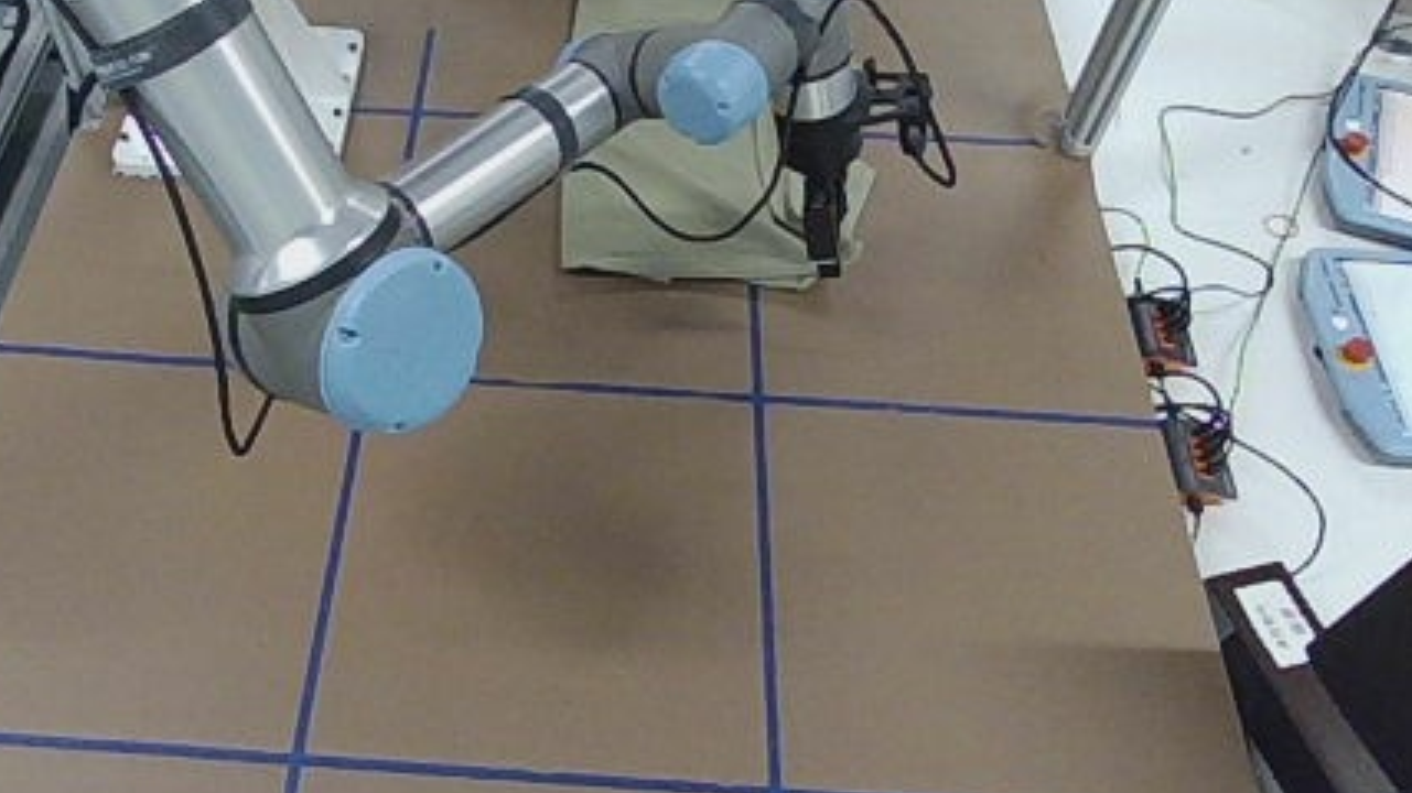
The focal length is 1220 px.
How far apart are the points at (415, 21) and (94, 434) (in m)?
0.707
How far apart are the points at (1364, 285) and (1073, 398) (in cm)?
47.9
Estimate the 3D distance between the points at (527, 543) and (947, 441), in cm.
43.1
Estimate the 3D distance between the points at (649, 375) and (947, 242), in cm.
38.7
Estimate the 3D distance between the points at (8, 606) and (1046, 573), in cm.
94.4
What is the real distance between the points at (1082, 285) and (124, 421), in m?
1.016
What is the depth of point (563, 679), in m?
1.060
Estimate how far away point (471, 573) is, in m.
1.119
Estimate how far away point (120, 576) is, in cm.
111.9
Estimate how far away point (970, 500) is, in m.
1.171
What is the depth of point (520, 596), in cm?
110.5
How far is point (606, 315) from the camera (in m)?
1.299
